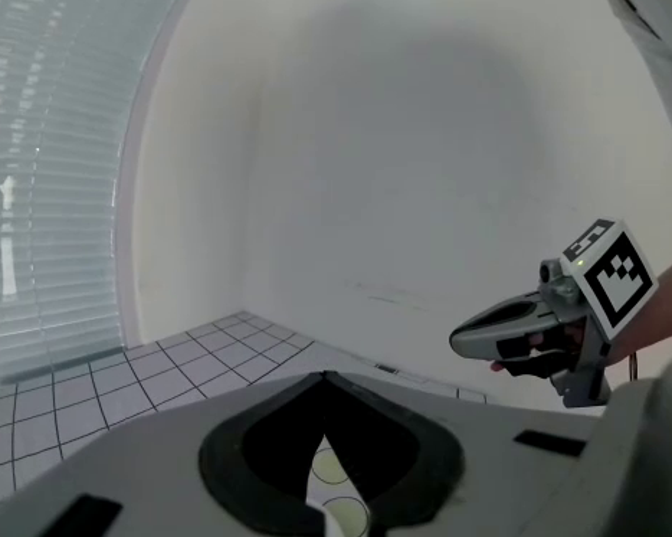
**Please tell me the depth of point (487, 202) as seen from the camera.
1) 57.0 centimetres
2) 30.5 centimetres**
2

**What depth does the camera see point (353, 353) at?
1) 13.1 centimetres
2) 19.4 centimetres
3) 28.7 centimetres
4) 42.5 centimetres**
4

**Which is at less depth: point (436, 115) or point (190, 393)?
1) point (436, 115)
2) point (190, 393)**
2

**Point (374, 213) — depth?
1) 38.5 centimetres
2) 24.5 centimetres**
1

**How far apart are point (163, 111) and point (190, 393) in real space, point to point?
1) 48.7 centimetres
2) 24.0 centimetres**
1

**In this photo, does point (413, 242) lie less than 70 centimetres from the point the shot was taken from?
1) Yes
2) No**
1

